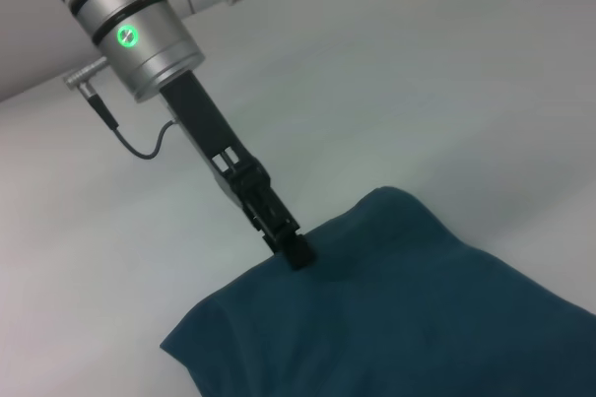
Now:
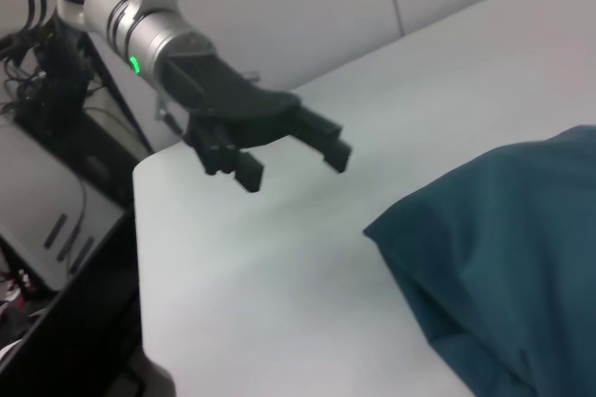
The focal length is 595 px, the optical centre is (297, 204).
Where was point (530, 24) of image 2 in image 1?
[310, 9]
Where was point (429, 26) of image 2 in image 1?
[221, 4]
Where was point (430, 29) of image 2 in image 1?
[223, 7]
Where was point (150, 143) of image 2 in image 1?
out of view
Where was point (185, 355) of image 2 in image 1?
out of view
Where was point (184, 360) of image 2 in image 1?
out of view
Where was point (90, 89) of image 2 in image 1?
out of view
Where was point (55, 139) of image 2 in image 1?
out of view
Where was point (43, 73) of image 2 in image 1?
out of view
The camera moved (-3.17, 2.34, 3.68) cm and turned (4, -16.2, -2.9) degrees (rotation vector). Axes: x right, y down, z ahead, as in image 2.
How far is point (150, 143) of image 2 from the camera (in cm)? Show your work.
Same point in image 1: out of view, so can't triangulate
Depth by eye ≈ 84.2 cm
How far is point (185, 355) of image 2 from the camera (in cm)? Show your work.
Same point in image 1: out of view, so can't triangulate
Depth by eye ≈ 49.1 cm
